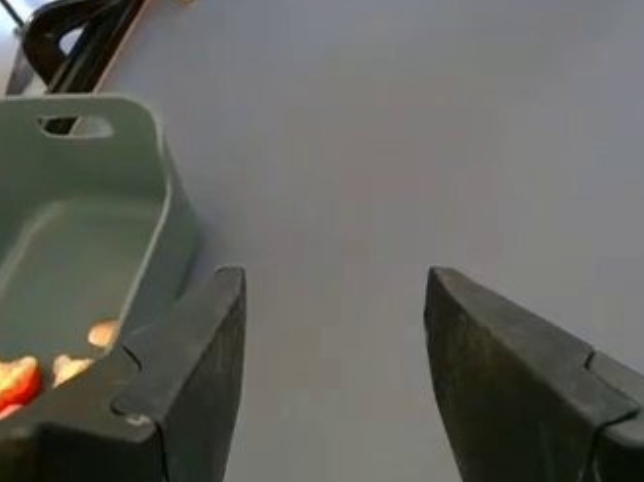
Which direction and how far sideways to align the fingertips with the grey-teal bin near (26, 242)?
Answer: Left by 15.7 centimeters
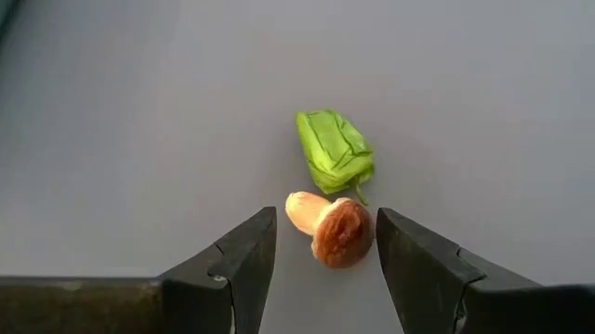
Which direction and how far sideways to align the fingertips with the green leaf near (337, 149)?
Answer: Right by 0.4 centimeters
